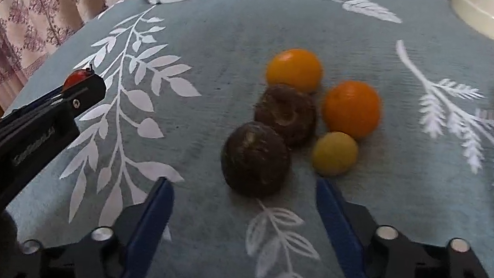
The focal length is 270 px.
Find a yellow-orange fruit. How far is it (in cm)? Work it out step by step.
Position in the image: (294, 69)
Opposite edges: (268, 63), (323, 75)
Apparent span = sqrt((323 - 268)**2 + (75 - 63)**2) = 56 px
Physical span ~ 4.1 cm
Distance = focal length * physical span / apparent span = 270 * 4.1 / 56 = 19.8 cm
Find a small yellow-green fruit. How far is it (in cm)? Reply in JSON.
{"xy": [335, 152], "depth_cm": 14.5}
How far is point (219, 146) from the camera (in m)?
0.185
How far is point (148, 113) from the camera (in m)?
0.221
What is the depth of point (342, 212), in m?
0.084
